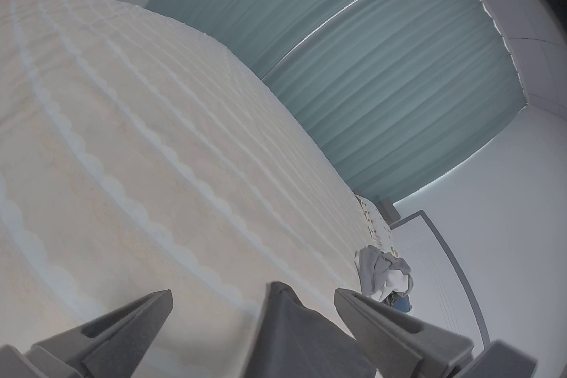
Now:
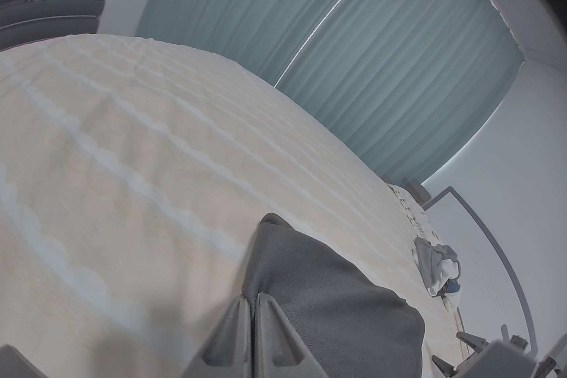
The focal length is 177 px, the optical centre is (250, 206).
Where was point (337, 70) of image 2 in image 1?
[327, 74]
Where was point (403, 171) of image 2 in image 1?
[377, 188]
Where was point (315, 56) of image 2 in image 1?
[309, 57]
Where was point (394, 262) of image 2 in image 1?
[308, 241]
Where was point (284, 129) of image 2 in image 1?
[221, 89]
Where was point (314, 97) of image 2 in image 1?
[300, 96]
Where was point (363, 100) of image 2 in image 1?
[348, 109]
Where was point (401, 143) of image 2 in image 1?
[380, 159]
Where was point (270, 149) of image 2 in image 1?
[175, 86]
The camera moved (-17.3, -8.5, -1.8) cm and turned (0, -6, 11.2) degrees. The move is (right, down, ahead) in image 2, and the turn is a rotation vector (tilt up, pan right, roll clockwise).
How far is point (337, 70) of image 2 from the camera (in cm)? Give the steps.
Same point in image 1: (327, 74)
Lens distortion: too large to triangulate
Depth ≈ 109.3 cm
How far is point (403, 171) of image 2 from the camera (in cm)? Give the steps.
Same point in image 1: (377, 188)
Lens distortion: too large to triangulate
Depth ≈ 138.7 cm
